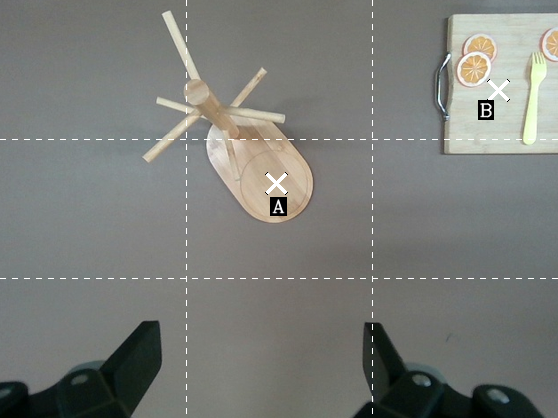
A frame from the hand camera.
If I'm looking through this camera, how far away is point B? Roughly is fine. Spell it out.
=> Sixty centimetres
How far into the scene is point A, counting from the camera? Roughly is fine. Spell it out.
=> Sixty-one centimetres
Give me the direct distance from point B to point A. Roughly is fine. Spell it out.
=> Forty-two centimetres
